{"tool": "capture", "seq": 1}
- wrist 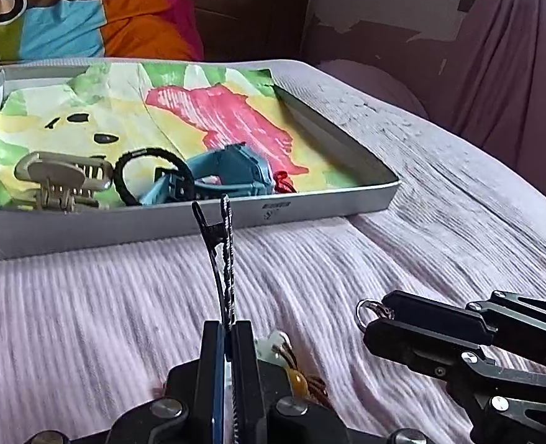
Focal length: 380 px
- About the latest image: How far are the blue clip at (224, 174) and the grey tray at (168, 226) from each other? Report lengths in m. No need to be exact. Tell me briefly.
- Straight line: 0.07 metres.
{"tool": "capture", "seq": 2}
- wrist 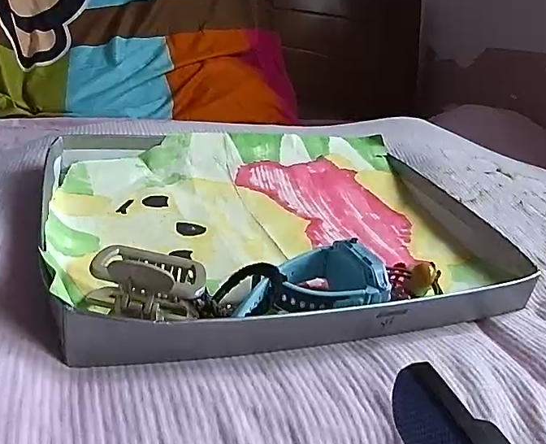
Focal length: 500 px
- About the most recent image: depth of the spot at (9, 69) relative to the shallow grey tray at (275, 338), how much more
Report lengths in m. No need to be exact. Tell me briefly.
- The spot at (9, 69) is 0.86 metres farther back.
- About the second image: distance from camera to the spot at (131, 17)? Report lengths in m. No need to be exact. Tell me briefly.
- Roughly 1.30 metres from the viewpoint.
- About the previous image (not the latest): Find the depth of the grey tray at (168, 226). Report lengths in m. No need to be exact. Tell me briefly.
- About 0.22 metres from the camera.
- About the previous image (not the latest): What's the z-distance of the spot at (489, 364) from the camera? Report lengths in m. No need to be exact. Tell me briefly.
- Approximately 0.13 metres.
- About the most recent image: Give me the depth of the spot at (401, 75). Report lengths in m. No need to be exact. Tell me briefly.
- Its depth is about 1.82 metres.
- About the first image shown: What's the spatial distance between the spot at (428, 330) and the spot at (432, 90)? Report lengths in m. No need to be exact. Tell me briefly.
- The distance is about 1.25 metres.
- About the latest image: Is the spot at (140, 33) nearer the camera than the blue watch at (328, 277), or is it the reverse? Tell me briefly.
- Should be the blue watch at (328, 277).
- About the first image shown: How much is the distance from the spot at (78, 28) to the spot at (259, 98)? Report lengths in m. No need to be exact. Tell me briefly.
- Somewhere around 0.91 metres.
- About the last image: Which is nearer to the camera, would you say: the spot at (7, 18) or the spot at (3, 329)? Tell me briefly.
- The spot at (3, 329).
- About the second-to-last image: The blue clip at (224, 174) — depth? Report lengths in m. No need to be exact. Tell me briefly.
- 0.28 metres, roughly.
